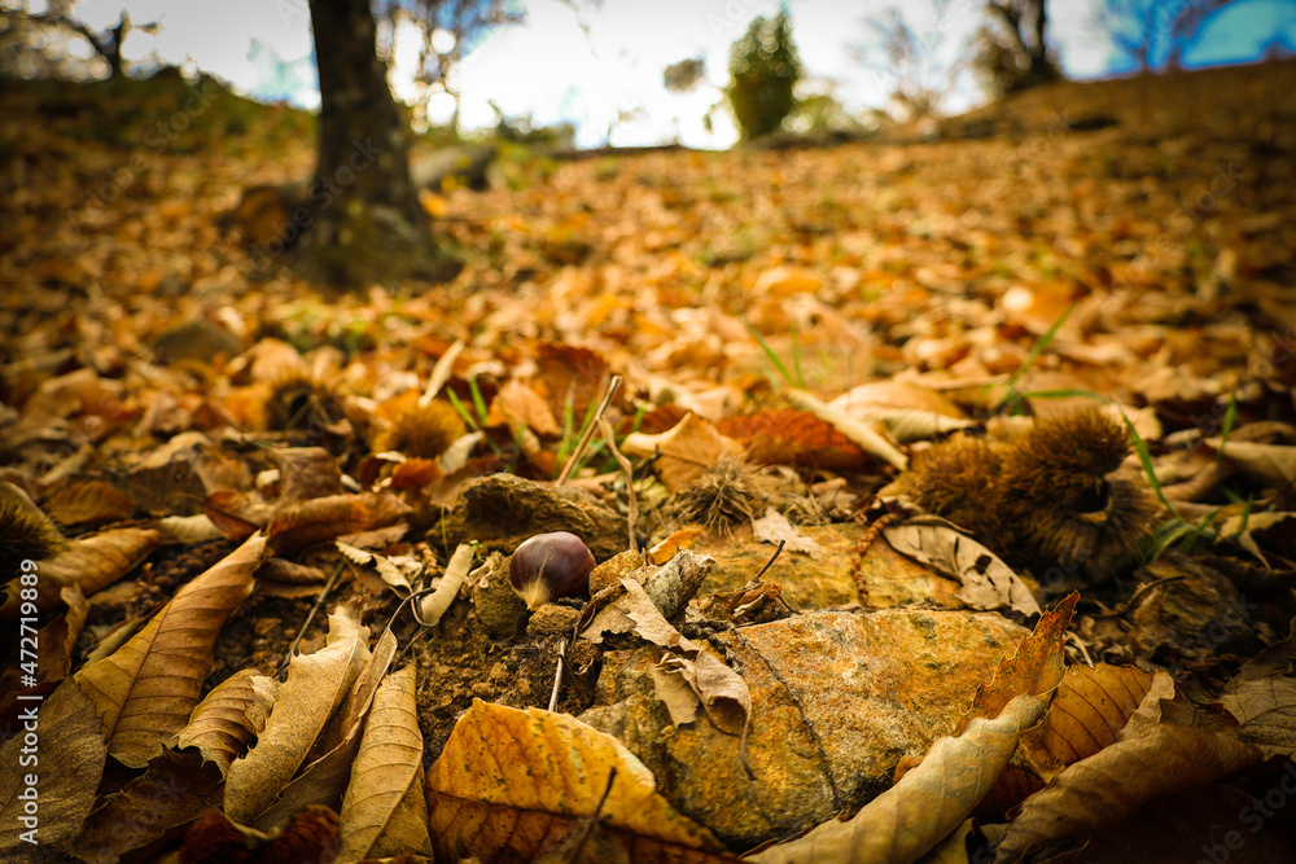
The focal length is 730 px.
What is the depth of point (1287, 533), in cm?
28.5
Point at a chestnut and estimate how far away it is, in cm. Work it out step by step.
Pixel: (550, 568)
Edge pixels: (511, 582), (592, 553)
Span in pixels = √((592 − 511)² + (582 − 553)²) = 86 px
Actual span ≈ 2.6 cm
Depth = focal length × actual span / span in pixels = 730 × 2.6 / 86 = 22.1 cm
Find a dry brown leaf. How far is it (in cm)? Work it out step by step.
Pixel: (169, 661)
Edge pixels: (109, 751), (254, 536)
Span in pixels = √((254 − 109)² + (751 − 536)²) = 259 px
Actual span ≈ 8.0 cm
Depth = focal length × actual span / span in pixels = 730 × 8.0 / 259 = 22.5 cm
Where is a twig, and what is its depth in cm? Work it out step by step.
Pixel: (629, 481)
Edge pixels: (605, 417), (638, 549)
Span in pixels = √((638 − 605)² + (549 − 417)²) = 136 px
Actual span ≈ 5.0 cm
Depth = focal length × actual span / span in pixels = 730 × 5.0 / 136 = 26.8 cm
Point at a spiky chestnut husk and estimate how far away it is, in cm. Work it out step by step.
Pixel: (1042, 494)
Edge pixels: (902, 476), (1154, 512)
Span in pixels = √((1154 − 902)² + (512 − 476)²) = 255 px
Actual span ≈ 9.3 cm
Depth = focal length × actual span / span in pixels = 730 × 9.3 / 255 = 26.6 cm
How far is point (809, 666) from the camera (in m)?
0.21
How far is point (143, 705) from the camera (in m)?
0.22
